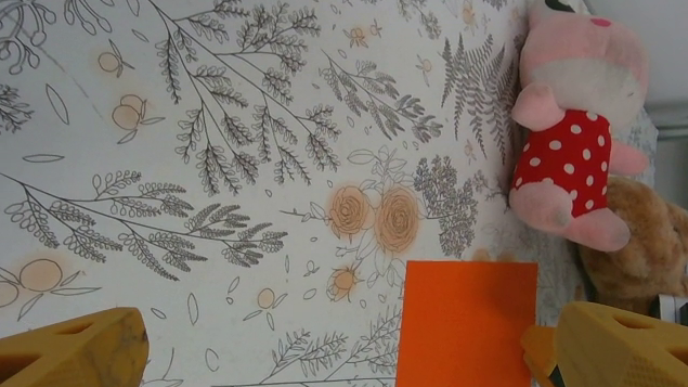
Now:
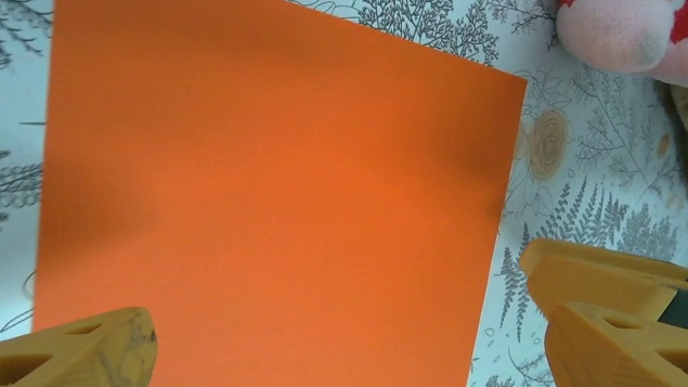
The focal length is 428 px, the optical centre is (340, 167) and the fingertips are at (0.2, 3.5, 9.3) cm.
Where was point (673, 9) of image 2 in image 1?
[571, 198]
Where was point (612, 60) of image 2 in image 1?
[541, 222]
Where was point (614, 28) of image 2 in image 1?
[542, 204]
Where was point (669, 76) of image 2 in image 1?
[573, 237]
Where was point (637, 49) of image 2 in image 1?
[555, 217]
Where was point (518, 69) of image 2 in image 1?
[487, 223]
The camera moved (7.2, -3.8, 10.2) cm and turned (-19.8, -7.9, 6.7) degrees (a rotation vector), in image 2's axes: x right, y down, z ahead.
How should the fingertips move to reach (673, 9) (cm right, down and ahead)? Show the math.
Match in image 1: (571, 198)
Lens distortion: small
Corrected for the turn = (571, 198) rotated by (19.8, 7.9, -6.7) degrees = (662, 7)
Disparity in x = 662 - 673 = -11 px
Pixels from centre = 662 - 340 = 322 px
Depth = (focal length * move right - pixels from centre * move ahead) / disparity = (428 * 7.2 - 322 * 10.2) / (-11) = (3081.6 - 3284.4) / (-11) = -202.8 / (-11) = 18.4 cm
Right of the camera ≈ 14.5 cm
Down from the camera ≈ -6.9 cm
Offset = (right, down, depth) - fingertips = (14.5, -6.9, 18.4) - (0.2, 3.5, 9.3) = (14.3, -10.4, 9.1) cm
Between the fingers? no
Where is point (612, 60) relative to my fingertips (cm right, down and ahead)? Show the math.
Match in image 1: (541, 222)
Lens distortion: small
Corrected for the turn = (541, 222) rotated by (19.8, 7.9, -6.7) degrees = (622, 40)
Disparity in y = 40 - 60 = -20 px
Pixels from centre = 40 - 167 = -127 px
Depth = (focal length * move down - pixels from centre * move ahead) / disparity = (428 * (-3.8) - (-127) * 10.2) / (-20) = (-1626.4 - (-1295.4)) / (-20) = -331 / (-20) = 16.6 cm
Right of the camera = (x - centre x) * depth / focal length = (612 - 340) * 16.6 / 428 = 10.5 cm
Down from the camera = (y - centre y) * depth / focal length = (60 - 167) * 16.6 / 428 = -4.2 cm
Offset = (right, down, depth) - fingertips = (10.5, -4.2, 16.6) - (0.2, 3.5, 9.3) = (10.3, -7.7, 7.3) cm
Between the fingers? no
